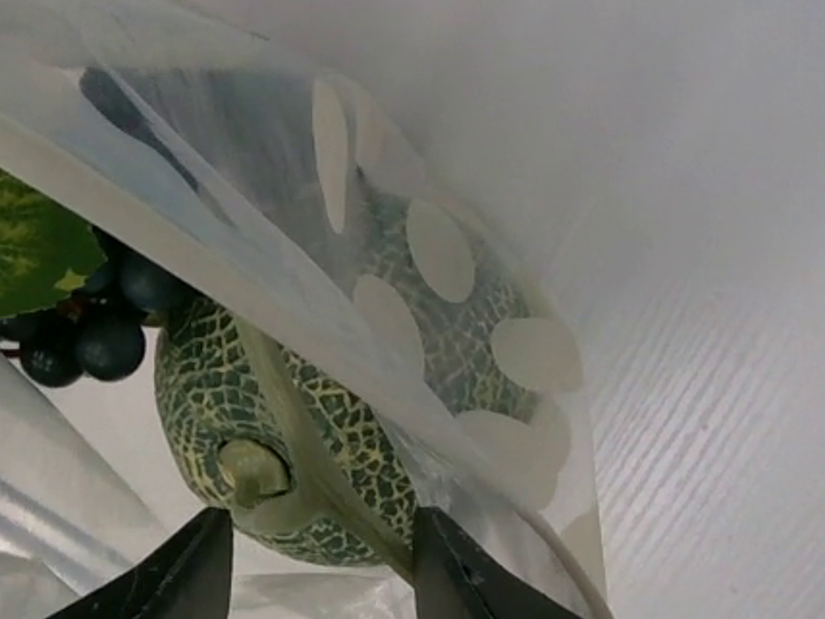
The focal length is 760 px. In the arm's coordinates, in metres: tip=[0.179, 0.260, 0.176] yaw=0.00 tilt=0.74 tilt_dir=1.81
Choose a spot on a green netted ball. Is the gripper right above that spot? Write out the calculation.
Green netted ball: pixel (299, 432)
Where the gripper would land: (332, 504)
Gap right in the picture: about -0.007 m
Gap up in the picture: about 0.015 m
Picture right, in the arm's axes = (cos(yaw), sin(yaw)) = (cos(0.00), sin(0.00)) = (1.000, 0.000)
Picture up, in the arm's axes = (-sin(yaw), cos(yaw)) = (0.000, 1.000)
Move = gap right * picture right + gap up * picture up = -0.007 * (1.000, 0.000) + 0.015 * (0.000, 1.000) = (-0.007, 0.015) m
New position = tip + move = (0.179, 0.260) + (-0.007, 0.015) = (0.172, 0.275) m
Length of the move = sqrt((-0.007)^2 + 0.015^2) = 0.017 m
Lined up (within 0.02 m)? 0.017 < 0.02, so yes
